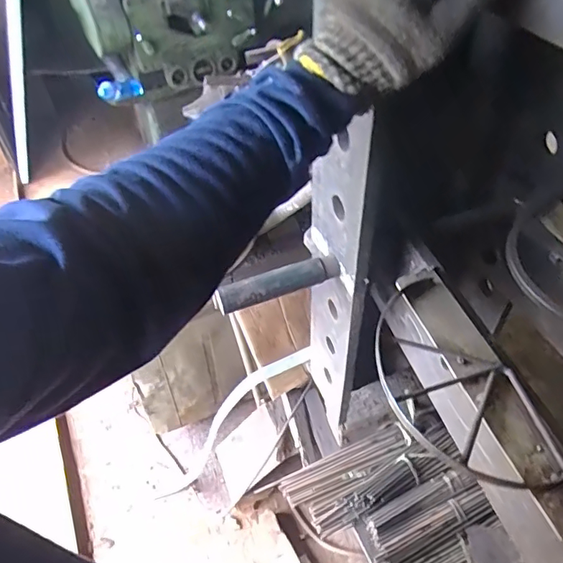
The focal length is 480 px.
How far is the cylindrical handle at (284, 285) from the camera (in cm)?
61.2
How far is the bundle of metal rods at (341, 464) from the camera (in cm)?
97.4
